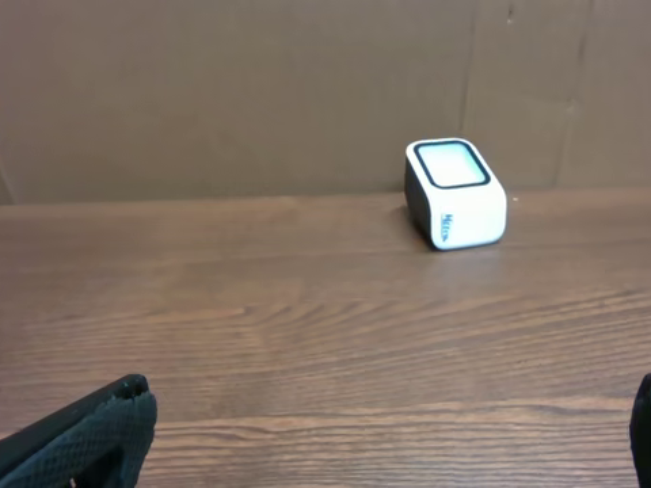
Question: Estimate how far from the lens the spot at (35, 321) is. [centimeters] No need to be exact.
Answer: 41 centimeters.

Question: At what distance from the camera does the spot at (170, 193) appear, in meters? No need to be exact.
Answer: 0.67 meters.

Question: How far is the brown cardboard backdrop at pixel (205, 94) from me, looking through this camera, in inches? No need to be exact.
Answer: 23 inches.

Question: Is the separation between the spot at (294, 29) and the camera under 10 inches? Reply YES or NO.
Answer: NO.

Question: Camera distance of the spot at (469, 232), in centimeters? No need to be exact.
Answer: 47 centimeters.

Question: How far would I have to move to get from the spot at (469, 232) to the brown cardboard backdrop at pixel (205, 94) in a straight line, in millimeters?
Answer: 383 millimeters.

